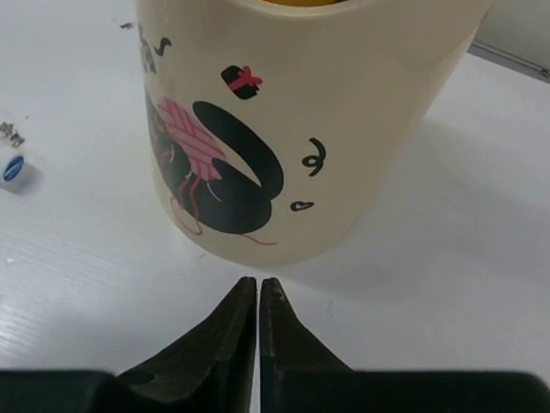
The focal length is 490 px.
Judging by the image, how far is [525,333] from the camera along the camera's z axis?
1.392 feet

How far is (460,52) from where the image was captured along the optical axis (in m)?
0.249

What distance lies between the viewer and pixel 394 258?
439 mm

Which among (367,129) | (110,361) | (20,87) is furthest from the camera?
(20,87)

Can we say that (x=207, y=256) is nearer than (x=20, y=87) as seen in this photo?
Yes

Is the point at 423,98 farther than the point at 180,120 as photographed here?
No

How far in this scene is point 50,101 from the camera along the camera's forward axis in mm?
460

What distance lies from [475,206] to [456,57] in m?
0.263

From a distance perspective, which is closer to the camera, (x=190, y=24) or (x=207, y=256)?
(x=190, y=24)

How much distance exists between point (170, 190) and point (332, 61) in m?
0.204

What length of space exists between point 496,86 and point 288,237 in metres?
0.355

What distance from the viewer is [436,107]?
0.531m

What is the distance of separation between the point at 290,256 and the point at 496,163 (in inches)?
10.24

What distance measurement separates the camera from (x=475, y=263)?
450mm

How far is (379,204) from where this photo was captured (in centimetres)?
46.3

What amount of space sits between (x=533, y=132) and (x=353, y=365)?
0.341m

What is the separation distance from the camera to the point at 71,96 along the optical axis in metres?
0.466

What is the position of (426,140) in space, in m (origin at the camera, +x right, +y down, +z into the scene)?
(0.158, -0.068, 0.508)

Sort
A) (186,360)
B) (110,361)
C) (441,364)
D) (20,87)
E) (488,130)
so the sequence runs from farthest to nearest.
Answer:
(488,130), (20,87), (441,364), (110,361), (186,360)

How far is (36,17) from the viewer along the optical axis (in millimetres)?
503

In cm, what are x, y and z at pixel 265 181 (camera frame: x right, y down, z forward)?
(-0.6, -1.5, 29.9)

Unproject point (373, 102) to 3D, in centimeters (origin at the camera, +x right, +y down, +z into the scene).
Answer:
(4.8, -5.0, 23.7)

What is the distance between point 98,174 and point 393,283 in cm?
27.9
